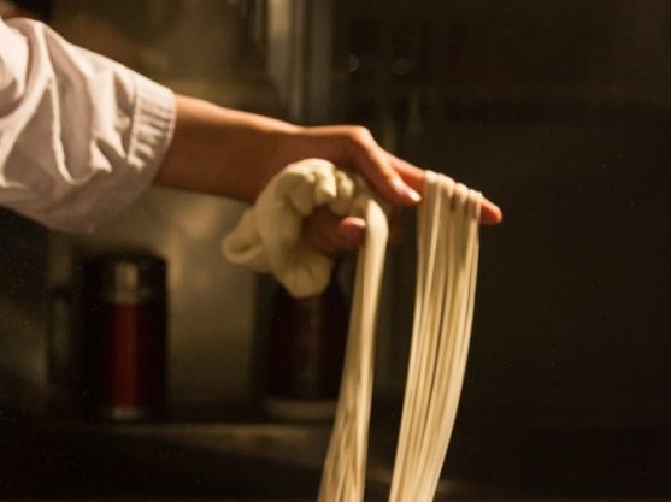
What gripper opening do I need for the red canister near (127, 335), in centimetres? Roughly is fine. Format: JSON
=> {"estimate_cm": 9}
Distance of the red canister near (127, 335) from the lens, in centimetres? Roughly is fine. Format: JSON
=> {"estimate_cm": 279}
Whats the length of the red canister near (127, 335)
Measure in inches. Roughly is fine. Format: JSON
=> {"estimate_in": 7}
